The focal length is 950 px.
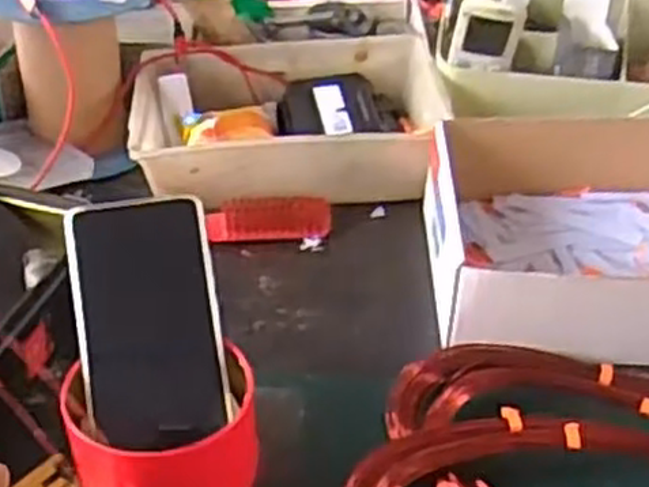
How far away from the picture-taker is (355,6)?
0.95 metres

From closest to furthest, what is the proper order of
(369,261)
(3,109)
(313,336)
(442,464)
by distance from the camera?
(442,464), (313,336), (369,261), (3,109)

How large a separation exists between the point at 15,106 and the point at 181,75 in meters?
0.16

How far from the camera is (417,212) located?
75.6 centimetres

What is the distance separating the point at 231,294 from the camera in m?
0.68

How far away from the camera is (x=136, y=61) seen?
2.772 feet

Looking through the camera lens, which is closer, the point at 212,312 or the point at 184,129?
the point at 212,312

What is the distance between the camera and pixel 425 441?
0.54 metres

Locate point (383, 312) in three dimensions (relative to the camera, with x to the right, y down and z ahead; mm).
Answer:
(40, 49, 674)

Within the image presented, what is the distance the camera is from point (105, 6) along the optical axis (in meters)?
0.76

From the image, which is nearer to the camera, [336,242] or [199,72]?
[336,242]

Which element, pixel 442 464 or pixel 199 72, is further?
pixel 199 72

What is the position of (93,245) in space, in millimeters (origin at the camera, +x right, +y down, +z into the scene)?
(-149, 1, 603)

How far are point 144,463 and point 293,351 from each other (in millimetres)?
170

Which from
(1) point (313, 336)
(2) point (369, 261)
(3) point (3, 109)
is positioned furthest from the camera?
(3) point (3, 109)

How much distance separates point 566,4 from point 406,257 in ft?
0.88

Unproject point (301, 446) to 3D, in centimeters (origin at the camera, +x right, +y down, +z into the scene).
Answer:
(-1.4, 12.2, 56.3)

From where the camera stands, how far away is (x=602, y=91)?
78.9 centimetres

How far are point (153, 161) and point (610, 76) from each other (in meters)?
0.38

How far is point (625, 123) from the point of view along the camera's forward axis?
0.79 meters

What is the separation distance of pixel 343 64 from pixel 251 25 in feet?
0.37

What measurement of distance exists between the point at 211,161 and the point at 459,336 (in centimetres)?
25.3

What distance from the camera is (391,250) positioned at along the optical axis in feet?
2.39
